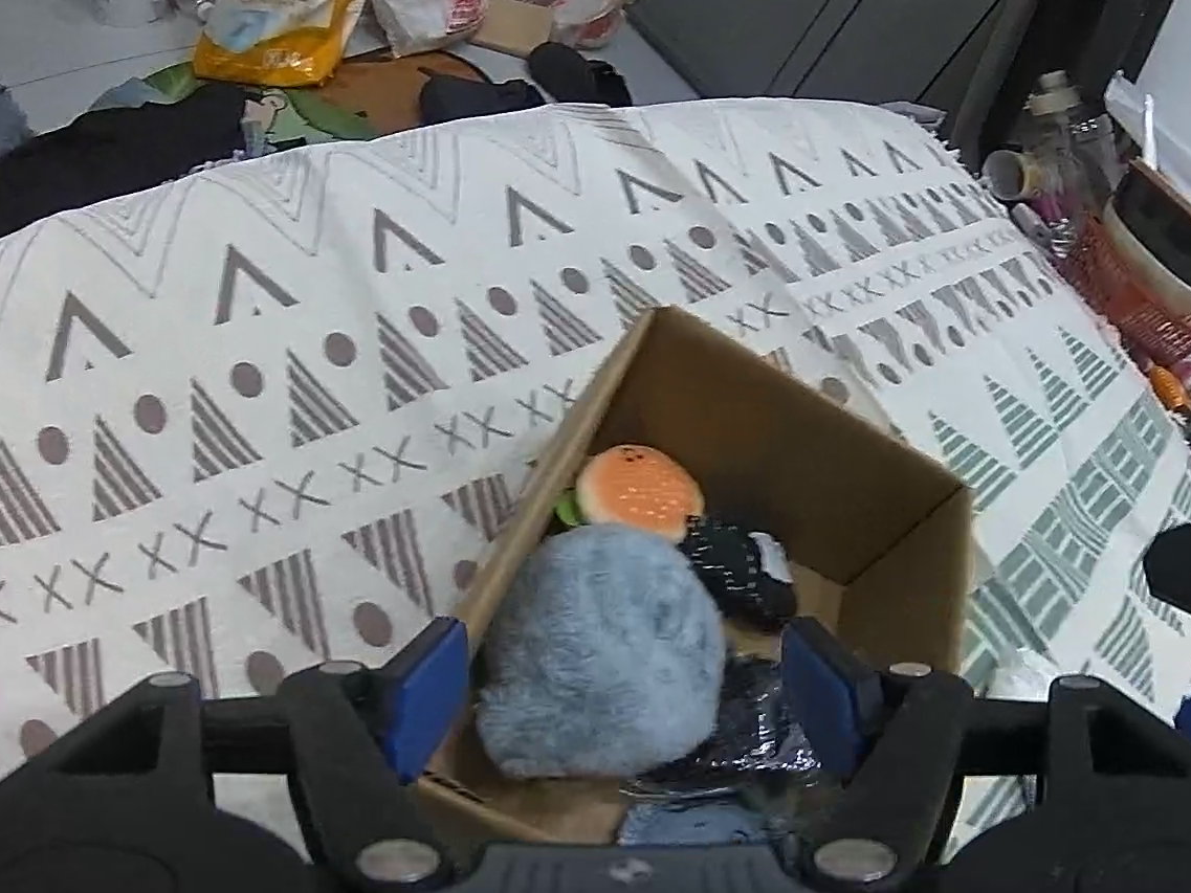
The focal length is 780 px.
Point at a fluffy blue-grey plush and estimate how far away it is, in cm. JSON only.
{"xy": [603, 644], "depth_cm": 21.9}
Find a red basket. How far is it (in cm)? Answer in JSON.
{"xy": [1104, 280], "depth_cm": 64.8}
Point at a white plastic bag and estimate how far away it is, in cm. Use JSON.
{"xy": [435, 6], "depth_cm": 112.4}
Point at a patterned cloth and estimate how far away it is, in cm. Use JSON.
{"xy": [230, 422], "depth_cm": 29.1}
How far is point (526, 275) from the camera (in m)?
0.40
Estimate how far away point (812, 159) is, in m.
0.57
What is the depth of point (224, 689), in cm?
23.9
